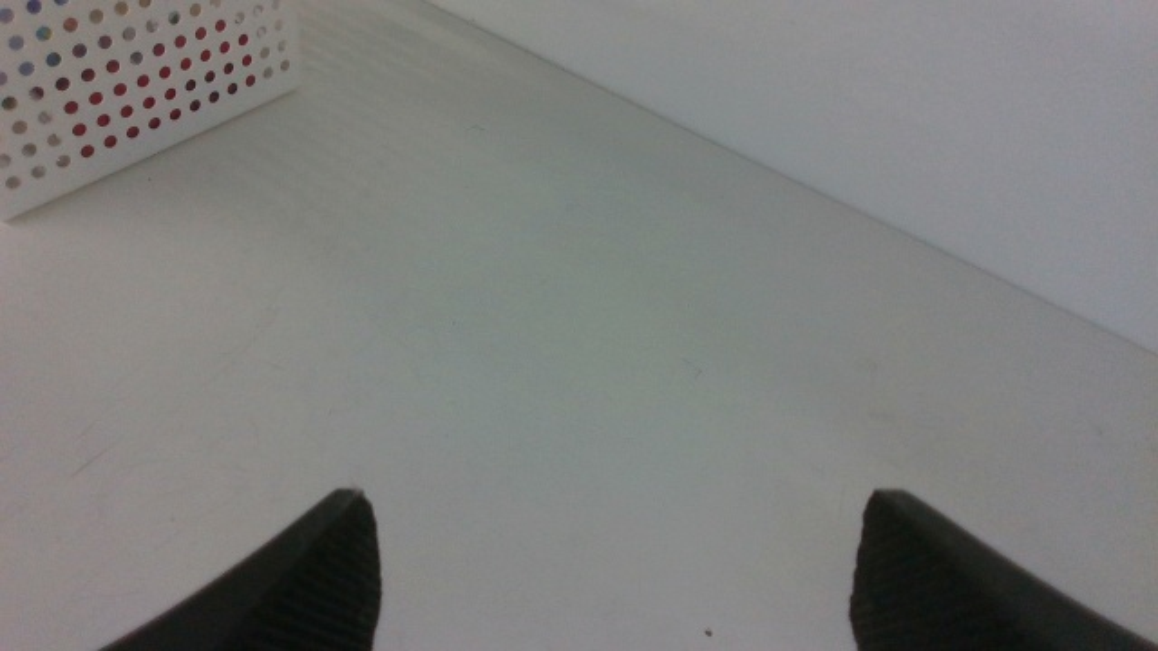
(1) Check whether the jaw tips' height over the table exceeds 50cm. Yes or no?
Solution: No
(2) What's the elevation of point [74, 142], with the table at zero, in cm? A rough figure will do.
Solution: Roughly 4cm
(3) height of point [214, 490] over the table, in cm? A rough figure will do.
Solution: Roughly 0cm
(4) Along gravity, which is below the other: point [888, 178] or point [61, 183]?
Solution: Point [61, 183]
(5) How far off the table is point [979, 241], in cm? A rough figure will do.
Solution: Roughly 3cm
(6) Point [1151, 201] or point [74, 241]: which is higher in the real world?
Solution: Point [1151, 201]
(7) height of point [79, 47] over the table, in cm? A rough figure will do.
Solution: Roughly 10cm
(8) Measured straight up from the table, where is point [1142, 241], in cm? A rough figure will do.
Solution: Roughly 8cm
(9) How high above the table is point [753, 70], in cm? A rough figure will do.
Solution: Roughly 8cm
